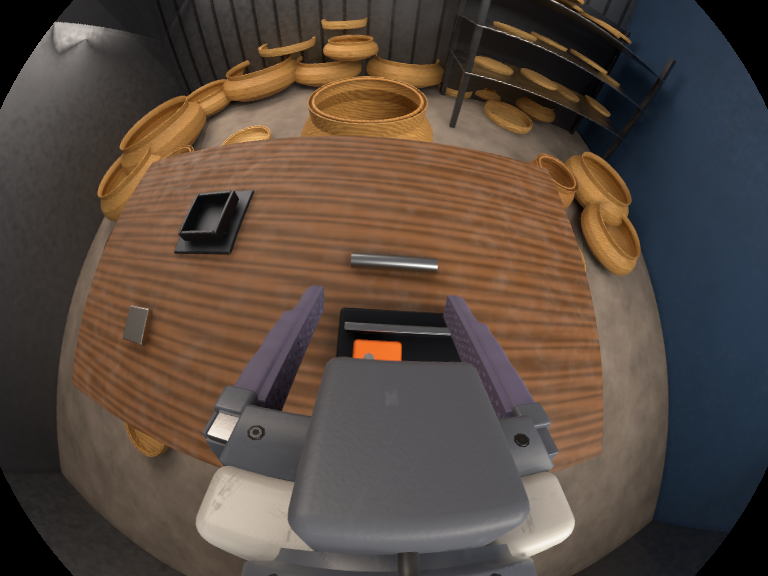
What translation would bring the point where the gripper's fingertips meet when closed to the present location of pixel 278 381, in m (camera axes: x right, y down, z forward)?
(-0.039, 0.025, -0.085)

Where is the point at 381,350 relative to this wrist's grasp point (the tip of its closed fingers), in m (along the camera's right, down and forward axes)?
(-0.003, 0.055, 0.088)

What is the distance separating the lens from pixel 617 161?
165.9 cm

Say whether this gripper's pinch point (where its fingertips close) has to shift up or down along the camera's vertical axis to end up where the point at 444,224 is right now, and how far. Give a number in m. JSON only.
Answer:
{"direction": "up", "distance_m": 0.123}

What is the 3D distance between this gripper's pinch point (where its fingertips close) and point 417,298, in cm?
22.0

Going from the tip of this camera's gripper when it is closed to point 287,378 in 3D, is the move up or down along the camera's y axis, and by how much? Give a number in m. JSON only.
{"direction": "down", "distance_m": 0.027}

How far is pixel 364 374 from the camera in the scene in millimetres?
45

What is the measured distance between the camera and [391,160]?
0.496m

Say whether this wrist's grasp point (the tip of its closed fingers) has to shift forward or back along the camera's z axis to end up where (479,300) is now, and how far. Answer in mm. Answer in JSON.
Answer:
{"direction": "forward", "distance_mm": 218}

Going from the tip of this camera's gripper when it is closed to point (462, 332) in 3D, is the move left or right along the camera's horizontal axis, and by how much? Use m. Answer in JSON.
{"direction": "right", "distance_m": 0.040}

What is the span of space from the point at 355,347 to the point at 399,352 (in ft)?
0.150

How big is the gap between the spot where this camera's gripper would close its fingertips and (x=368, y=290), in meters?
0.216

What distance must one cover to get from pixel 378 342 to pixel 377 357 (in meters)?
0.016

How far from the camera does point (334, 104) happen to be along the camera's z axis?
122.5 cm

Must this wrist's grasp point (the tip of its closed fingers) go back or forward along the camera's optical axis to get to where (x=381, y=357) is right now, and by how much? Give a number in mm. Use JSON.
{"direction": "forward", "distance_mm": 86}

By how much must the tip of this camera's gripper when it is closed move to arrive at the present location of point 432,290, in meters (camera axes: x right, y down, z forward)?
(0.074, -0.006, 0.220)

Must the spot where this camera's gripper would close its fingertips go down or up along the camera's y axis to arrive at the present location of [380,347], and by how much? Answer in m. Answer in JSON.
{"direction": "down", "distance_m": 0.052}

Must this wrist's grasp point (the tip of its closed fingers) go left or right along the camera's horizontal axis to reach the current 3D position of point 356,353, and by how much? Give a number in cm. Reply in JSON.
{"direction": "left", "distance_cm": 2.9}

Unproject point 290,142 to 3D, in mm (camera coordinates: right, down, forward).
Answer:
(-223, -347, 513)
